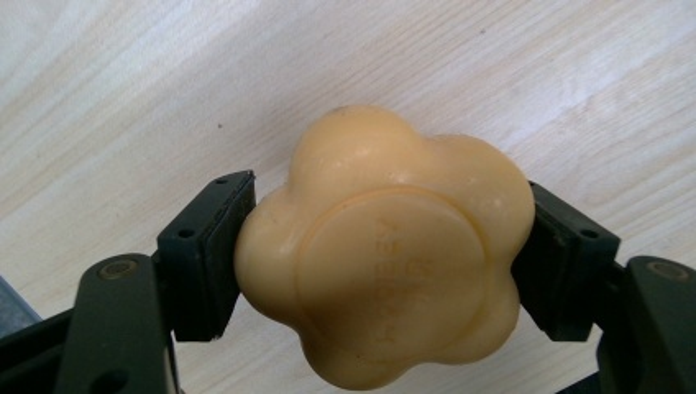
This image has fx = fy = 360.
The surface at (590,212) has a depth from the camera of 5.4 inches.
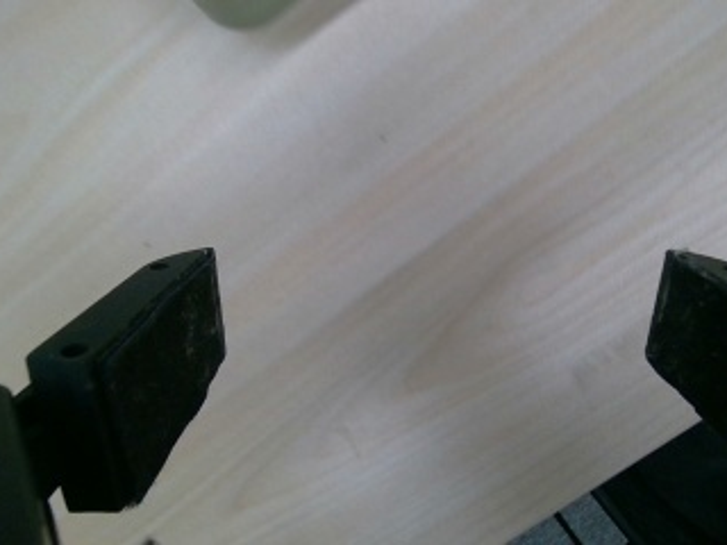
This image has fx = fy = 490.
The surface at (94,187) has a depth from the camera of 7.7 inches.
